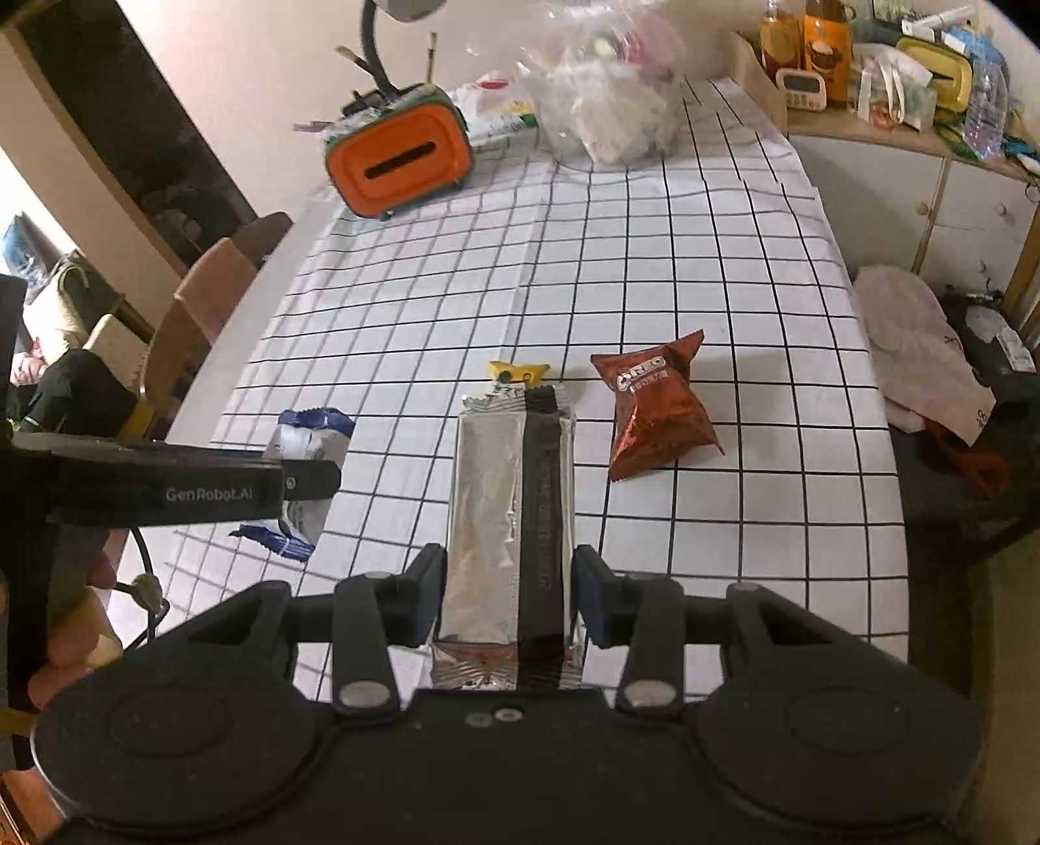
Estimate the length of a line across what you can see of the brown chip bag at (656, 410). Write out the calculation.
True size ≈ 8.1 cm
Edges: (647, 348), (665, 464)
Apparent size = sqrt((665 - 647)^2 + (464 - 348)^2) = 117 px
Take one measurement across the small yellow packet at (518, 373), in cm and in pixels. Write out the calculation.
True size ≈ 4.4 cm
Edges: (489, 372), (543, 375)
Apparent size = sqrt((543 - 489)^2 + (375 - 372)^2) = 54 px
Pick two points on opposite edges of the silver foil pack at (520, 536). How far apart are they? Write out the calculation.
True size ≈ 3.4 cm
Edges: (448, 536), (572, 536)
Apparent size = 572 - 448 = 124 px
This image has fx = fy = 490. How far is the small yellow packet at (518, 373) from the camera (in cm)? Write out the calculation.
Distance from the camera = focal length * true size / apparent size = 490 * 4.4 / 54 = 39.9 cm
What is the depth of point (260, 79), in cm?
77.0
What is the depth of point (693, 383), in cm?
35.8
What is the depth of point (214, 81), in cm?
75.8
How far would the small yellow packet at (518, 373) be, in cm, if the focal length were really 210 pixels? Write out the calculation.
Distance from the camera = focal length * true size / apparent size = 210 * 4.4 / 54 = 17.1 cm
